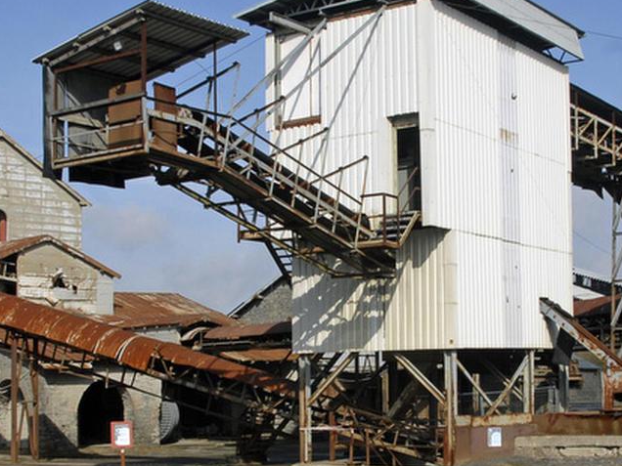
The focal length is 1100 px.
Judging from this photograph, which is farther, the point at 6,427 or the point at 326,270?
the point at 6,427

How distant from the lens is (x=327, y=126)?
25.0 m

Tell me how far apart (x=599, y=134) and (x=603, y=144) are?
69 cm

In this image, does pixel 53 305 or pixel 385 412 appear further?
pixel 53 305

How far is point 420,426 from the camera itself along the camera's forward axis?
24.7 m

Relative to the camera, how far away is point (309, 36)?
25.0 m

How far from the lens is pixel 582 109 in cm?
3033

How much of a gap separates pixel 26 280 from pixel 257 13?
2063cm

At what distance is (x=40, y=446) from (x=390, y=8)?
17.7 meters

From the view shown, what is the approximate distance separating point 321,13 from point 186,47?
4.63 m

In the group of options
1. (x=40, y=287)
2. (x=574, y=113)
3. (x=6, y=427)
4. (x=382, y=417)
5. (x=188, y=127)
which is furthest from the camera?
(x=40, y=287)

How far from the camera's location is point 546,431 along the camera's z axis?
82.7 ft

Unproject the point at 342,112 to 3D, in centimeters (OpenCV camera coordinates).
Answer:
(72, -273, 2482)

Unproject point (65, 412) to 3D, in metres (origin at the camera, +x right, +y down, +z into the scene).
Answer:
(-7.78, 5.69, 34.77)

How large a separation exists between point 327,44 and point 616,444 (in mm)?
10931

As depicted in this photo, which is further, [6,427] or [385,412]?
[6,427]

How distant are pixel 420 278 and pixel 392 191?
2.00 m

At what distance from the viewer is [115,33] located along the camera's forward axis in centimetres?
2062

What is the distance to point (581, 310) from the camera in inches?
1492

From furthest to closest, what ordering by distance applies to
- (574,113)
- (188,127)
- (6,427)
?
(6,427) → (574,113) → (188,127)

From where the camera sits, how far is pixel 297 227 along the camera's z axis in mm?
22969

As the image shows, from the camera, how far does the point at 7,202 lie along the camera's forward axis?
47661 mm

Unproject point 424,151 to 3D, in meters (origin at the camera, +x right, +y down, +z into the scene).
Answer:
(2.43, -1.73, 23.39)
